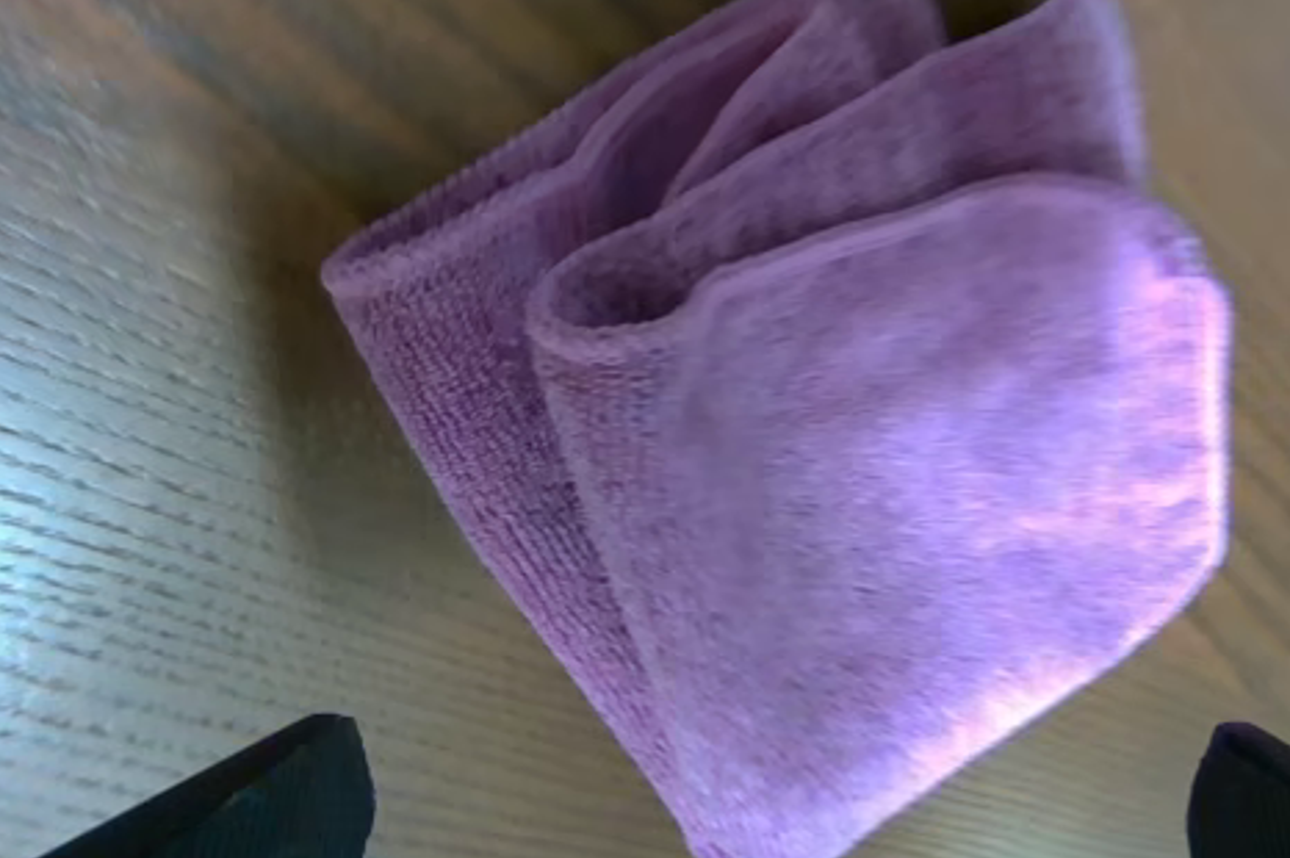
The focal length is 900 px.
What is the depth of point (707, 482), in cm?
14.1
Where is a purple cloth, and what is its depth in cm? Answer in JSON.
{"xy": [793, 333], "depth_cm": 14.5}
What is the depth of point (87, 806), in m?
0.14
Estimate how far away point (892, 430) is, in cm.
16.0
